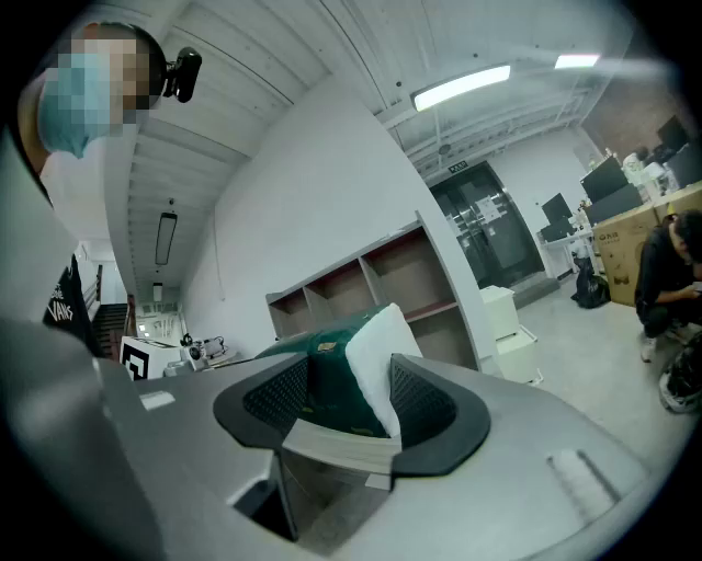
Operator: What's the camera-distance offset of the spot at pixel x=293, y=148 beyond the spot at pixel x=429, y=295?
[A] 392 mm [B] 233 mm
Robot: [A]
Operator: Tell me if the spot at pixel x=501, y=273 is beyond 1000 mm from the camera.
[A] Yes [B] No
Robot: [A]
Operator: How far back from the lens is the spot at pixel x=441, y=218?
[A] 584 mm [B] 883 mm
Robot: [A]
Operator: Which is nearer to the camera, would you say: the spot at pixel x=279, y=313 or the spot at pixel x=422, y=271?
[A] the spot at pixel x=279, y=313 [B] the spot at pixel x=422, y=271
Robot: [B]
Operator: Please give distance of the spot at pixel x=422, y=271 from the spot at pixel x=501, y=273.
[A] 6581 mm [B] 31829 mm [C] 2992 mm [D] 14473 mm
Robot: [C]
